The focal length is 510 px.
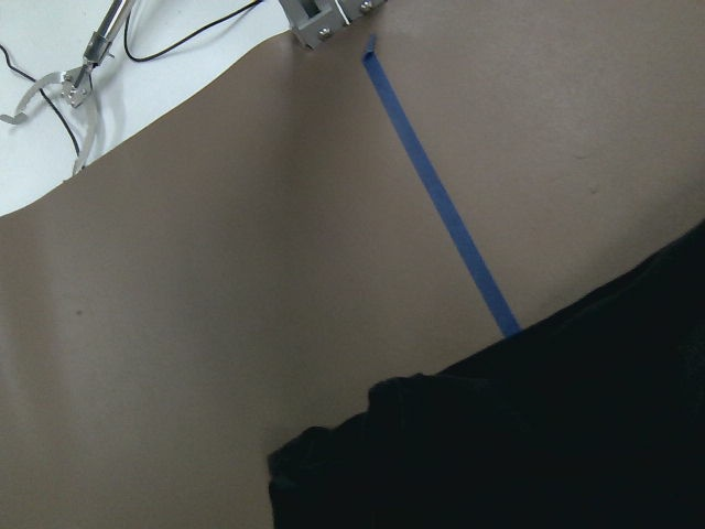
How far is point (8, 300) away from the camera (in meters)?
0.413

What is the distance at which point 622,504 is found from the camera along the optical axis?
0.232 meters

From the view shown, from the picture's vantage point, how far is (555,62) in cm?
30.1

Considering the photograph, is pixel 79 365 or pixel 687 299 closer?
pixel 687 299

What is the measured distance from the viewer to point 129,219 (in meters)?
0.388

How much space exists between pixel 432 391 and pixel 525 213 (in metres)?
0.113

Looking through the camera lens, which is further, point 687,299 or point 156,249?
point 156,249

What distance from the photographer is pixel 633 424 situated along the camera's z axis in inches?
9.47

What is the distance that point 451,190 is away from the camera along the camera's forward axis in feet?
1.003

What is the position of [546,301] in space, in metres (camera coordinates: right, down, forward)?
(0.103, 0.021, 0.273)

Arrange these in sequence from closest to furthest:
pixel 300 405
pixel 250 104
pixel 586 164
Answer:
pixel 586 164, pixel 300 405, pixel 250 104

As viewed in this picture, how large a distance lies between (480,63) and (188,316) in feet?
0.831

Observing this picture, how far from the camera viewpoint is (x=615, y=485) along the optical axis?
0.236 metres

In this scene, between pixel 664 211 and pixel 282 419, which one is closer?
pixel 664 211

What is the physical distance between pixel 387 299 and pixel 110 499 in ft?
0.759

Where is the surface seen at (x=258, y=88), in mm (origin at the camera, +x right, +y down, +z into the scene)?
(-70, -127, 372)

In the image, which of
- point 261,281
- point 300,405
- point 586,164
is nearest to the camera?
point 586,164

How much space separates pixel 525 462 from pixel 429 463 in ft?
0.156

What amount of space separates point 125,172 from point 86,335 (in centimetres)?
12.8

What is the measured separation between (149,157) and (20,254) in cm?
14.1

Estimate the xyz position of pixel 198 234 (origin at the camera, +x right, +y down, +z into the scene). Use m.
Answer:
(-0.110, -0.020, 0.363)

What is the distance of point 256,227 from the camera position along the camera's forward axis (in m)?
0.348

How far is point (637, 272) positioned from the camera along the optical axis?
261 millimetres
